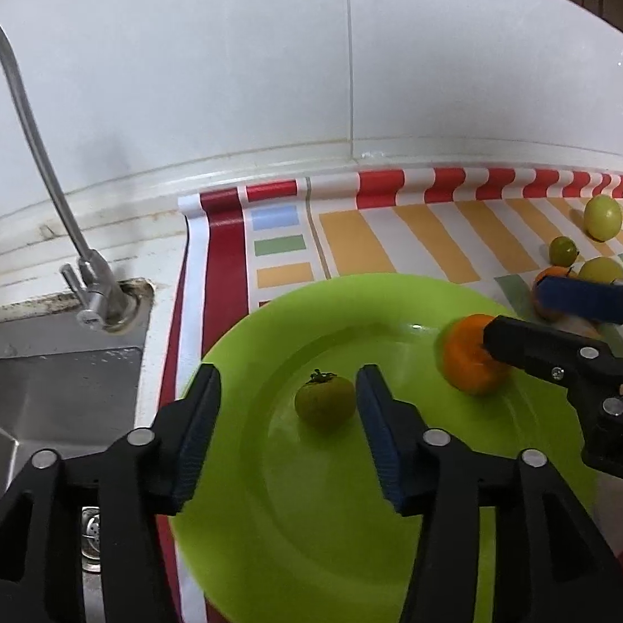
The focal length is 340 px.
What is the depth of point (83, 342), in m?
0.241
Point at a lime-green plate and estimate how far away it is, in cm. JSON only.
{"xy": [290, 537], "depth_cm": 12.0}
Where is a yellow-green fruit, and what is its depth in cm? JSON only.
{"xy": [324, 400], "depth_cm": 14.7}
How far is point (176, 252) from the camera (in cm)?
28.7
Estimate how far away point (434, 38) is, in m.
0.217
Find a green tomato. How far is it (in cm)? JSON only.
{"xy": [564, 252], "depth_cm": 22.2}
